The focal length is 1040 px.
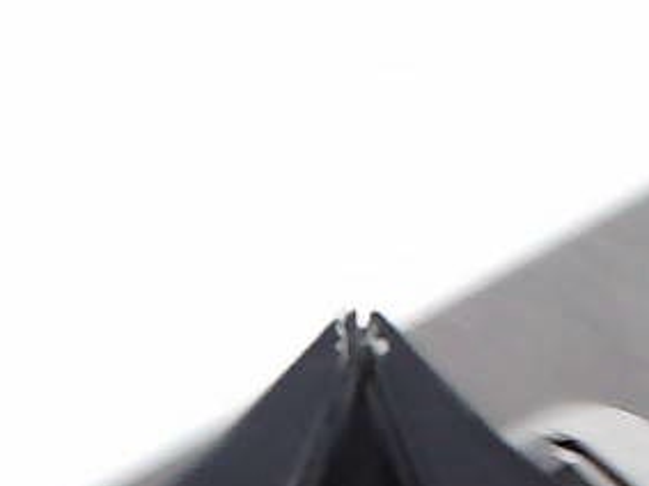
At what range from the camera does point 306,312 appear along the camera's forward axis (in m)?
0.95

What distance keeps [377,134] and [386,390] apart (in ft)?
2.64

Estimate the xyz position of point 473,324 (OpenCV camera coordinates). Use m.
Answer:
(0.136, 0.074, 0.959)

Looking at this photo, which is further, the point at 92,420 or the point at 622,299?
the point at 622,299

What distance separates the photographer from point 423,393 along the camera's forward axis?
10.7 cm

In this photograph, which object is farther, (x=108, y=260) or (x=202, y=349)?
(x=202, y=349)

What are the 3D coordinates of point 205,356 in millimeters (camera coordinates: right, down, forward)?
(-103, 97, 918)

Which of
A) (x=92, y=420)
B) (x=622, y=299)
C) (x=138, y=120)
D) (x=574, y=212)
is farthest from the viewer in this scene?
(x=574, y=212)

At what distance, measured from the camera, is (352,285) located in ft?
3.15

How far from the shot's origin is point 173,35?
2.569 feet

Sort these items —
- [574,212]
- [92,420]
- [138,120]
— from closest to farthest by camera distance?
[138,120] < [92,420] < [574,212]

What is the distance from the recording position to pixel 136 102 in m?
0.79

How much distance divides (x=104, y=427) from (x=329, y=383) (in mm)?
820

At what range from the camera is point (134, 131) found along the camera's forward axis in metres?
0.80

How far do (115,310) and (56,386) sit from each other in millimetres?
76

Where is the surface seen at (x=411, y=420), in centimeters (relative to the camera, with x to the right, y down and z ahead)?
(0.8, 1.7, 10.2)

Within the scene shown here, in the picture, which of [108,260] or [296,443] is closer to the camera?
[296,443]

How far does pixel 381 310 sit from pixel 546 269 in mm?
166

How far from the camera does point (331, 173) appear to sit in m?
0.90

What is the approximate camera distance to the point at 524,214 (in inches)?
40.35

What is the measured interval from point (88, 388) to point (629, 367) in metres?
0.45

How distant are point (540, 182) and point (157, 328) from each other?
0.40 metres

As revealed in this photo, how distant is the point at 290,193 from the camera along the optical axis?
2.919 feet
